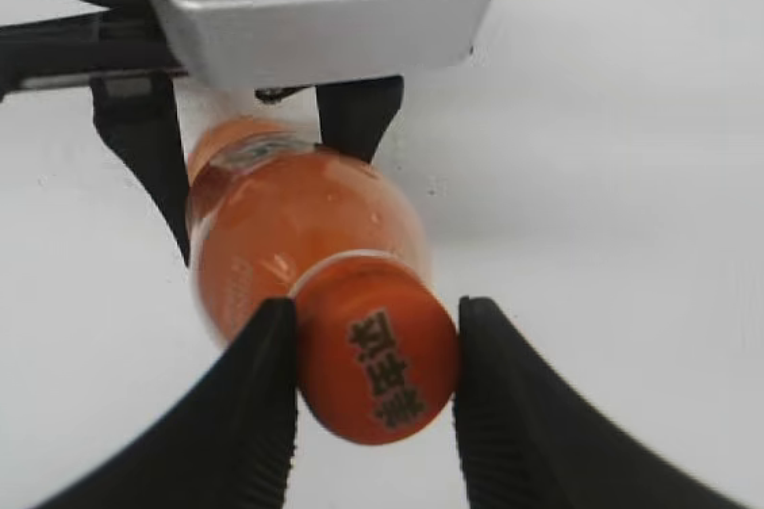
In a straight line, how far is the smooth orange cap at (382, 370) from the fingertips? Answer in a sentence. The gap between the jaw tips and the smooth orange cap at (382, 370) is about 0.012 metres.
